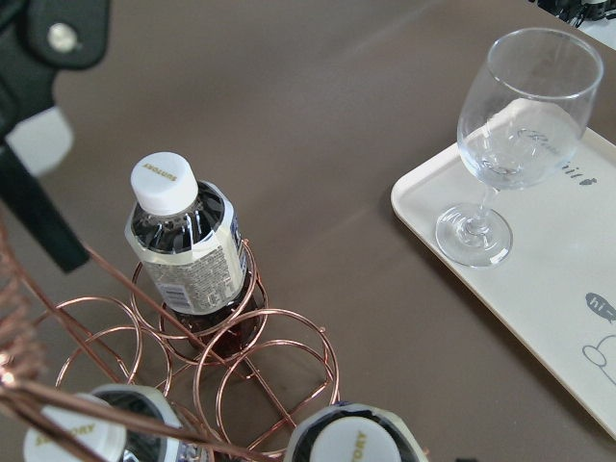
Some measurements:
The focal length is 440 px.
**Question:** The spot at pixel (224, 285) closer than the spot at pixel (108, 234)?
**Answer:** Yep

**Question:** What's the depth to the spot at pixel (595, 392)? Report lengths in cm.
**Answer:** Approx. 34.0 centimetres

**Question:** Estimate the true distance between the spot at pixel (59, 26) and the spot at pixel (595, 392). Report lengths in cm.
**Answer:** Approx. 40.5 centimetres

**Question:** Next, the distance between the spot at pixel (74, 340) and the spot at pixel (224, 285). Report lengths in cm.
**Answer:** Approx. 21.9 centimetres

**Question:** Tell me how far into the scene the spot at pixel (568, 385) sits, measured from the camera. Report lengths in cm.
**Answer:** Approx. 33.8 centimetres

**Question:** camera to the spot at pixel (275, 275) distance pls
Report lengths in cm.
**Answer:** Approx. 42.4 centimetres

